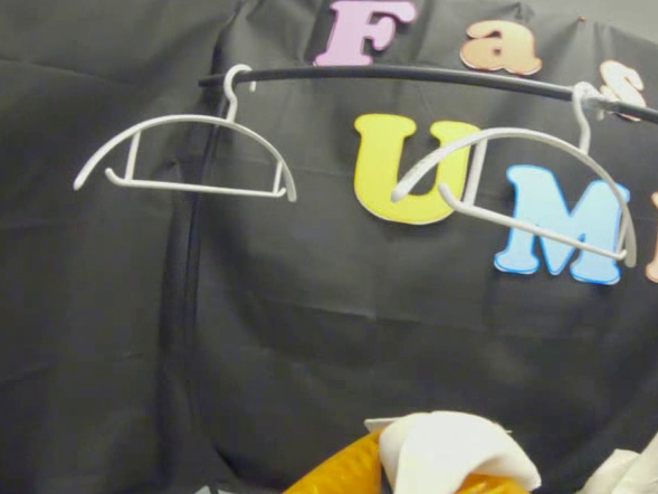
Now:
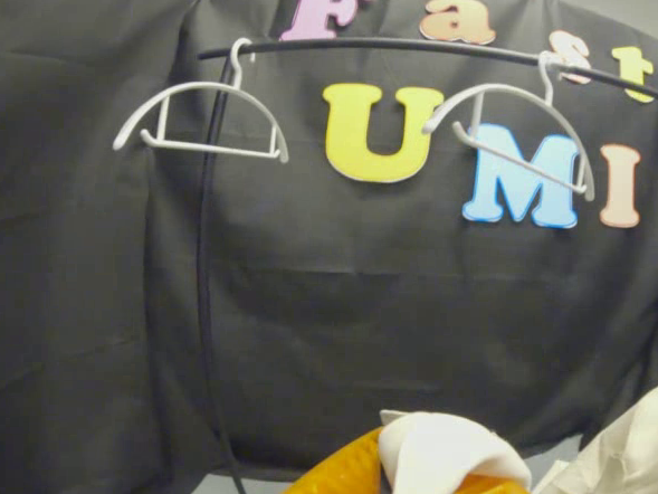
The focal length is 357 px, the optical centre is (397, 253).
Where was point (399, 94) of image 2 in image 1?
[434, 128]
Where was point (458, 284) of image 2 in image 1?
[483, 337]
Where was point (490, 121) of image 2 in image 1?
[532, 163]
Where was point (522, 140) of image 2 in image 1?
[565, 185]
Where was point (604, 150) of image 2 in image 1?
[656, 197]
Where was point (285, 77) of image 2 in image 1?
[318, 104]
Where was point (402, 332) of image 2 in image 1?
[417, 382]
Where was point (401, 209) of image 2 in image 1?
[430, 254]
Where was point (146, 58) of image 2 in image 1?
[178, 77]
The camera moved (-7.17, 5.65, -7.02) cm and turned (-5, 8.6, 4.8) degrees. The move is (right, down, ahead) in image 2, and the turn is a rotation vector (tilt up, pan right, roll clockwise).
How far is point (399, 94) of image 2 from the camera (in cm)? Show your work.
Same point in image 1: (434, 128)
Lens distortion: too large to triangulate
Depth: about 94.7 cm
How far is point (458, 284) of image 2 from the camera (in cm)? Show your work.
Same point in image 1: (483, 337)
Lens distortion: too large to triangulate
Depth: about 101.4 cm
